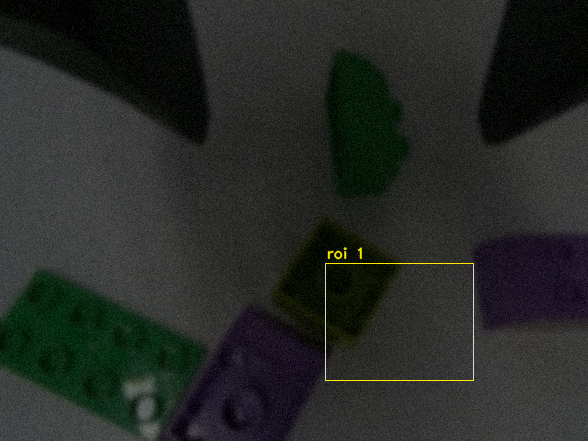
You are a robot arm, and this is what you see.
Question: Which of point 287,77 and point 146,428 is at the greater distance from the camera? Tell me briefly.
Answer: Point 287,77, it's more distant.

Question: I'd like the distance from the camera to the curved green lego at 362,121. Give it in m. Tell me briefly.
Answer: Around 0.182 meters.

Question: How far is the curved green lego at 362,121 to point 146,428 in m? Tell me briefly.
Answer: I'd say 0.122 meters.

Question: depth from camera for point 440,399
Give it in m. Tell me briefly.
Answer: Maybe 0.177 meters.

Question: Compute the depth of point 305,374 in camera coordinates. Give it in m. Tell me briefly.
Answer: The depth is 0.160 meters.

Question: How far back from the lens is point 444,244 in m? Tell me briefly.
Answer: The camera is 0.199 meters from point 444,244.

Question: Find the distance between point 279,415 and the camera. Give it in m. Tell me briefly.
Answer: I'd say 0.155 meters.

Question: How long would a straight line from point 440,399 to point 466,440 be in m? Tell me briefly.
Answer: Somewhere around 0.015 meters.

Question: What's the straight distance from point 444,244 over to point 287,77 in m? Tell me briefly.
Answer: Straight line: 0.099 meters.

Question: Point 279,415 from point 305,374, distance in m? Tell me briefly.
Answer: 0.014 meters or so.

